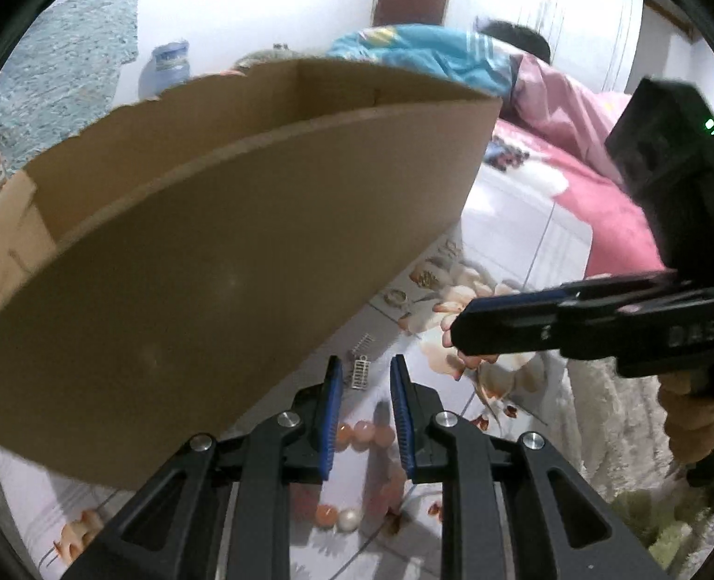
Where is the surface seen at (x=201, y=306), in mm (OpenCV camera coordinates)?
(-39, 4, 65)

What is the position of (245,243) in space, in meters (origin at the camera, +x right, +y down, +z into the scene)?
(-0.027, -0.011, 0.066)

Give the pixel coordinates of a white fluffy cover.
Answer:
(595,450)

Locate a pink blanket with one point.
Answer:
[609,217]

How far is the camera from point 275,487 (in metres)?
0.053

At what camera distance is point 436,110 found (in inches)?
3.63

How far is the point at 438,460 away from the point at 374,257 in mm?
95

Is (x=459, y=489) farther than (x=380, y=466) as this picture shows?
No

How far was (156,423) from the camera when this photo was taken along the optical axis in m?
0.071

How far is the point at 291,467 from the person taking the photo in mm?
64

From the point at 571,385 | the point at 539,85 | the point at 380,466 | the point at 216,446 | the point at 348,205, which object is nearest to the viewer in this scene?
the point at 216,446

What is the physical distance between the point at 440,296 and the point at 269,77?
10.72 inches

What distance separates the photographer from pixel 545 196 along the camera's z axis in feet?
0.893

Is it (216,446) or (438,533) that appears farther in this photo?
(438,533)

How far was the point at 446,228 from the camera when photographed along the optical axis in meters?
0.227

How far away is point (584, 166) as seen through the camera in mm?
407

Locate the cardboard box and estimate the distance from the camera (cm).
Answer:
(213, 273), 6.2 cm

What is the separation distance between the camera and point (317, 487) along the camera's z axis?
0.342 ft

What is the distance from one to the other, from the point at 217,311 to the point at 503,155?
0.379 meters

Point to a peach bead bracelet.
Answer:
[362, 436]

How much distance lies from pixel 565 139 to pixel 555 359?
57.4cm
